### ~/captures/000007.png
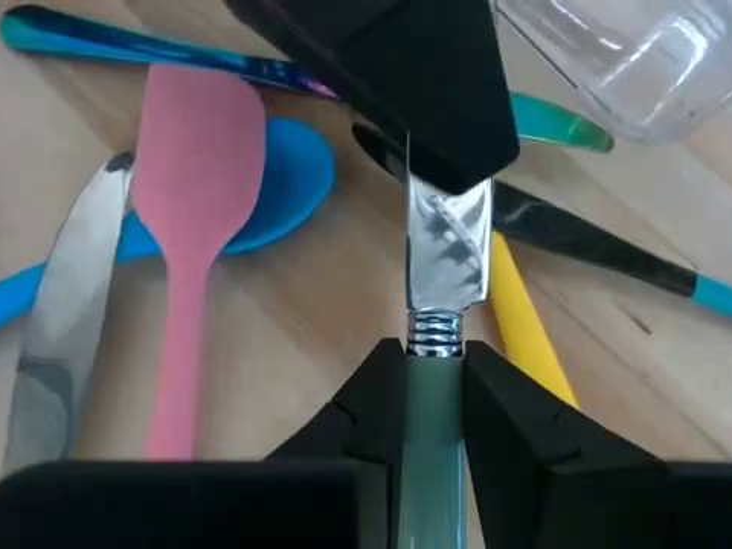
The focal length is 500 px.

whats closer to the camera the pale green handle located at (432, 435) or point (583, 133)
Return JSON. {"estimate": "pale green handle located at (432, 435)"}
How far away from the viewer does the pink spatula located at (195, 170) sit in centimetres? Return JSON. {"estimate_cm": 15.9}
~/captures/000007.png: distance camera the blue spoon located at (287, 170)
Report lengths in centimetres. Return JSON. {"estimate_cm": 17.1}
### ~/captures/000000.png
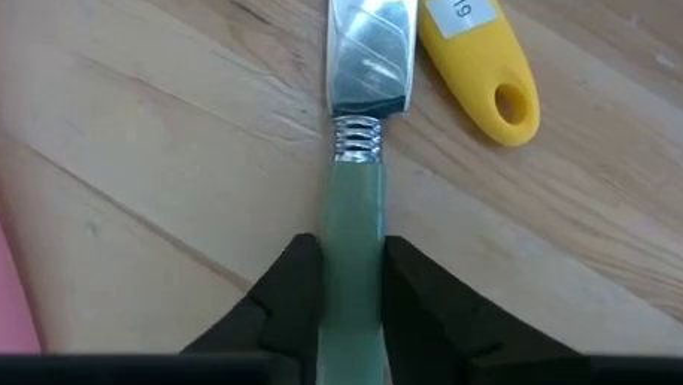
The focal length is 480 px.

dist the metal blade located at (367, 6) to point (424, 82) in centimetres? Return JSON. {"estimate_cm": 2.3}
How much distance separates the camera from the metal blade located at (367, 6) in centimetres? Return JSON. {"estimate_cm": 10.2}
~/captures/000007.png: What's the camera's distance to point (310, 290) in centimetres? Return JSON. {"estimate_cm": 16.9}
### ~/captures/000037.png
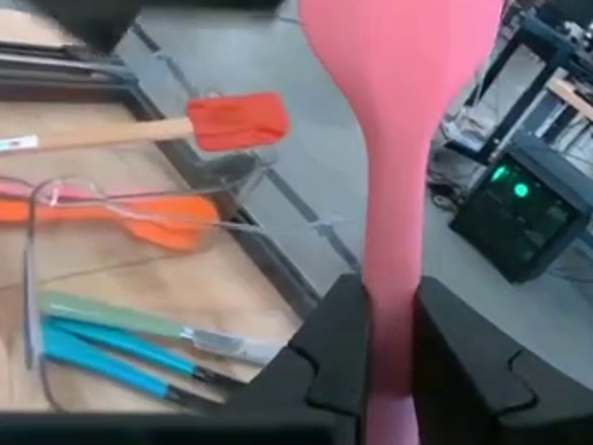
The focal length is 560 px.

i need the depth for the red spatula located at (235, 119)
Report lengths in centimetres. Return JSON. {"estimate_cm": 48.6}
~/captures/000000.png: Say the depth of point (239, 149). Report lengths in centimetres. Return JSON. {"estimate_cm": 11.0}
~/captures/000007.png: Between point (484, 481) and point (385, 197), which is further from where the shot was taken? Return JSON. {"estimate": "point (385, 197)"}
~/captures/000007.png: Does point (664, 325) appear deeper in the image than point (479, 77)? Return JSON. {"estimate": true}
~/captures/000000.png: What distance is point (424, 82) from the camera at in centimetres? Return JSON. {"estimate_cm": 11.4}
